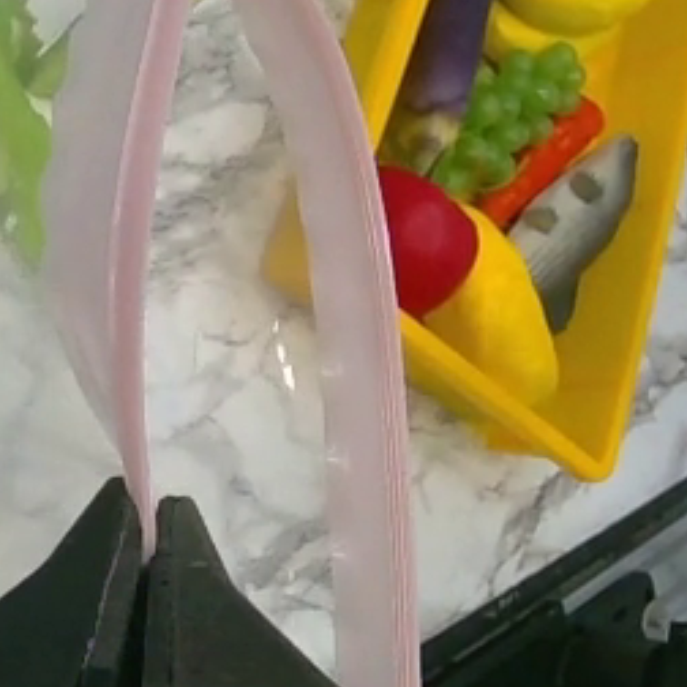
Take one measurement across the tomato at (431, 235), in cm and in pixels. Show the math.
True size ~ 6.0 cm
Endpoints: (423, 177), (442, 304)
Apparent size = sqrt((442 - 423)**2 + (304 - 177)**2) = 128 px
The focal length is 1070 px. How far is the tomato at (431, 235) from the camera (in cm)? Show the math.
Depth = focal length * true size / apparent size = 1070 * 6.0 / 128 = 50.2 cm
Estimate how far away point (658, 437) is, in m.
0.75
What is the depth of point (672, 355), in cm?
76.1
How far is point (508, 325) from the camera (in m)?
0.55
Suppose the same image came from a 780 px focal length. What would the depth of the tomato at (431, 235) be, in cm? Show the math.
Depth = focal length * true size / apparent size = 780 * 6.0 / 128 = 36.6 cm
